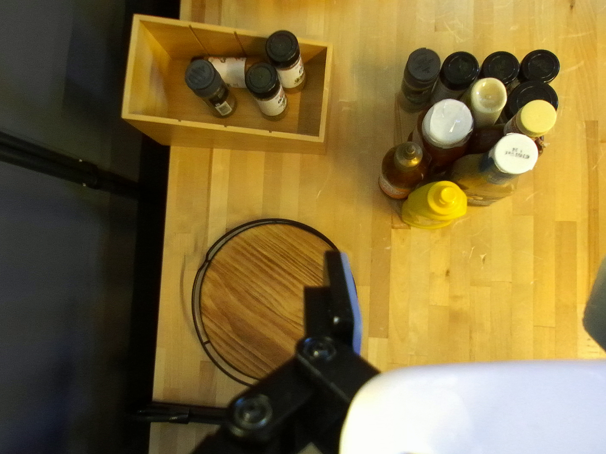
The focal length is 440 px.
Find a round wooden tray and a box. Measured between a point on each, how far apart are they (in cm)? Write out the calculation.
Round wooden tray: at (264, 262), depth ≈ 65.4 cm
Box: at (163, 56), depth ≈ 67.9 cm
Offset across the image ≈ 35.3 cm
Depth offset = 67.9 - 65.4 = 2.5 cm
Straight-line distance = √(offset across the image² + depth offset²) = √(35.3² + 2.5²) = 35.4 cm
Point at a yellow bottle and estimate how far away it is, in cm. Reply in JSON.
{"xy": [435, 204], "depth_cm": 51.7}
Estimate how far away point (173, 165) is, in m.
0.715
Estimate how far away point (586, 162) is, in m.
0.625
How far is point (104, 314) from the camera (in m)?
0.810
